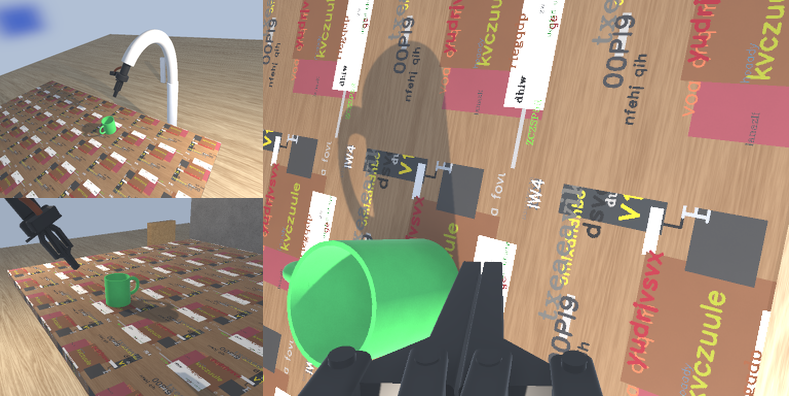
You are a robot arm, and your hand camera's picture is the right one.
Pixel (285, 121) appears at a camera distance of 394 millimetres.
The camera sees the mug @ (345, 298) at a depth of 293 millimetres.
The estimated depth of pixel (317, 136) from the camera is 373 millimetres.
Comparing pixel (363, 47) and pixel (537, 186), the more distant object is pixel (363, 47).
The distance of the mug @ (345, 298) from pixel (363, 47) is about 204 millimetres.
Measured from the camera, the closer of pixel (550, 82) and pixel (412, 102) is pixel (550, 82).
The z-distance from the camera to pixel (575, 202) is 264 millimetres.
